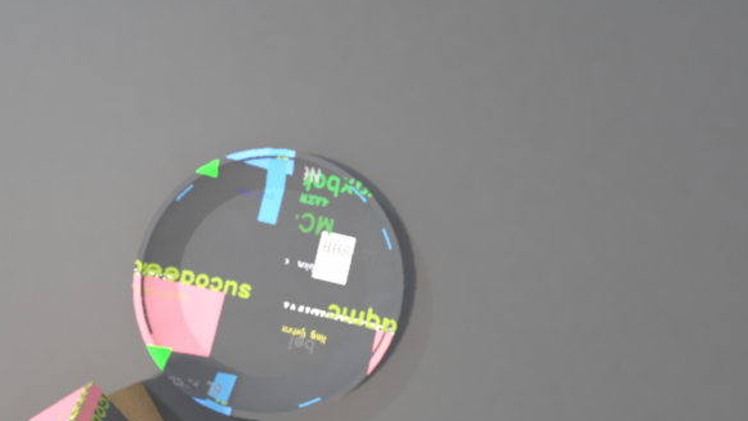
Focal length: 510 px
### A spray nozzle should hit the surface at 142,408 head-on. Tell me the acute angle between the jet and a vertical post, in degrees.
90

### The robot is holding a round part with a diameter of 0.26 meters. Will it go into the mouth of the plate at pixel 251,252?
No.

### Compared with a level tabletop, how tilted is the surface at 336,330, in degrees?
0

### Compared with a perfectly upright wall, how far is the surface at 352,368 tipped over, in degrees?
48

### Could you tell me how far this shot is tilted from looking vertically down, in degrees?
9

